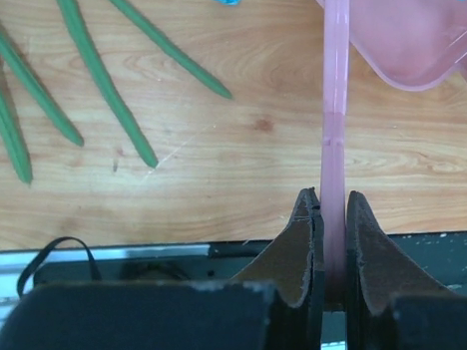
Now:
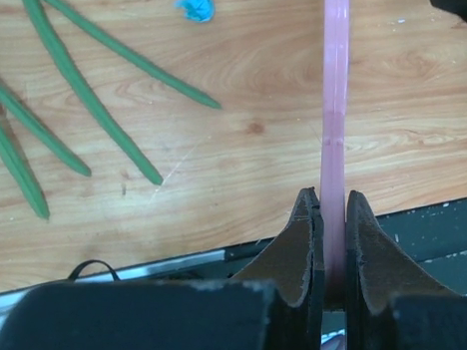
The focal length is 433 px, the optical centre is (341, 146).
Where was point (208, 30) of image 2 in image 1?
[232, 14]
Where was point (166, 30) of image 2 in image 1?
[188, 6]
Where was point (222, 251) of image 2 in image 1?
[206, 246]
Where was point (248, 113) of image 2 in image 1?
[259, 108]
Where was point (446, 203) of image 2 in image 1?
[444, 234]
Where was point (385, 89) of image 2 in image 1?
[404, 107]
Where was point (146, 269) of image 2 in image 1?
[124, 252]
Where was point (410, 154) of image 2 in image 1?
[417, 177]
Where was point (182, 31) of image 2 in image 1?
[205, 10]
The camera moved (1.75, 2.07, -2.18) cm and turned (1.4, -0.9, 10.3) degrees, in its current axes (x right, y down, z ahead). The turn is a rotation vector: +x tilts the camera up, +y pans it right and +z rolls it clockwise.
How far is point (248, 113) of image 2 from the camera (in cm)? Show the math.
Match in image 1: (259, 108)
Lens distortion: small
Corrected for the turn = (259, 108) rotated by (-1.4, 0.9, -10.3) degrees = (262, 133)
Shift in y = 133 − 113 = 20 px
Pixels from centre = 133 − 146 = -13 px
Depth = (focal length × move down − pixels from centre × move ahead) ÷ shift = (433 × 2.07 − (-13) × (-2.18)) ÷ 20 = (896.31 − 28.34) ÷ 20 = 867.97 ÷ 20 = 43.4 cm
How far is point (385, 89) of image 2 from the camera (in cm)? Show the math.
Match in image 1: (404, 107)
Lens distortion: small
Corrected for the turn = (404, 107) rotated by (-1.4, 0.9, -10.3) degrees = (404, 106)
Shift in x = 404 − 385 = 19 px
Pixels from centre = 404 − 341 = 63 px
Depth = (focal length × move right − pixels from centre × move ahead) ÷ shift = (433 × 1.75 − 63 × (-2.18)) ÷ 19 = (757.75 − (-137.34)) ÷ 19 = 895.09 ÷ 19 = 47.1 cm
